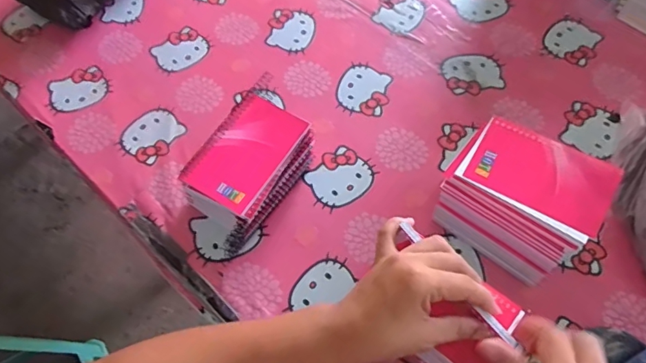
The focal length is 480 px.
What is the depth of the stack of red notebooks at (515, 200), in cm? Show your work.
Opposite edges: (445, 171), (598, 234)
Physical size ≈ 17.8 cm
Size in the image = √((598 - 445)² + (234 - 171)²) = 165 px
Distance = focal length · physical size / size in the image = 480 · 17.8 / 165 = 51.8 cm
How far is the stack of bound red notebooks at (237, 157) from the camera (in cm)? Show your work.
Opposite edges: (291, 113), (205, 216)
Physical size ≈ 15.6 cm
Size in the image = √((291 - 205)² + (216 - 113)²) = 134 px
Distance = focal length · physical size / size in the image = 480 · 15.6 / 134 = 55.9 cm
